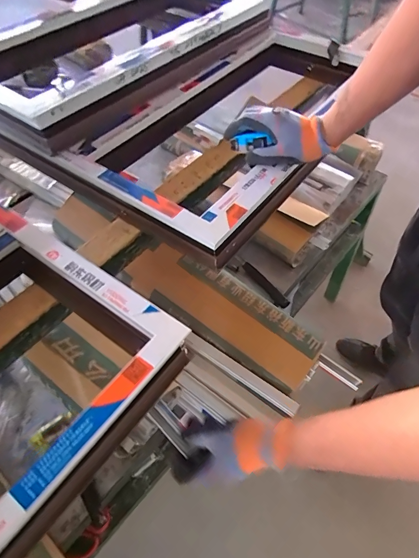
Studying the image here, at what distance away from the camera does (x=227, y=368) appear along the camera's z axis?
1.943 feet

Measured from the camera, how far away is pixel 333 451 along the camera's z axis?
1.177 ft

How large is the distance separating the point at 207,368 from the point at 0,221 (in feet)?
1.227

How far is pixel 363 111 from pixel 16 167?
0.822 m

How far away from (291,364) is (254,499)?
2.529 ft

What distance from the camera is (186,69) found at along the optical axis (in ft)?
2.352

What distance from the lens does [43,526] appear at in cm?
33.4

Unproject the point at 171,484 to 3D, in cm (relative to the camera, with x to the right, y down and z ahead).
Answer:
(-11.3, 62.9, 106.9)

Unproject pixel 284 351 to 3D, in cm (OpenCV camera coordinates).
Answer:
(13.0, 12.5, 59.4)

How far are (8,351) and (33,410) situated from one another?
0.623 feet

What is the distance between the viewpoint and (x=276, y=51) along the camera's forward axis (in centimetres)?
88.8

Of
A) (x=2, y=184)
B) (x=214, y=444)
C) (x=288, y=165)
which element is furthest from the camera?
(x=2, y=184)

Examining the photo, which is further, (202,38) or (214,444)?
(202,38)

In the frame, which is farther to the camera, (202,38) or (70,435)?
(202,38)

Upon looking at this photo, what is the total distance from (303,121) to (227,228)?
0.207m

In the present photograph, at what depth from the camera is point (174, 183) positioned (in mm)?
636

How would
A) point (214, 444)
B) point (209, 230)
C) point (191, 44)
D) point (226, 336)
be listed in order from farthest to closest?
point (191, 44)
point (226, 336)
point (209, 230)
point (214, 444)

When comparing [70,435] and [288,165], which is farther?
[288,165]

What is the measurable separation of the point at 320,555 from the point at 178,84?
1362 mm

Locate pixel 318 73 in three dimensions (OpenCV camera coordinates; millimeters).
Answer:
(273, -509, 870)

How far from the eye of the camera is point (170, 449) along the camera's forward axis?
0.724 m

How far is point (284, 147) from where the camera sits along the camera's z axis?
1.715ft

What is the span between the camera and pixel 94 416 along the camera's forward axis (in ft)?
1.102
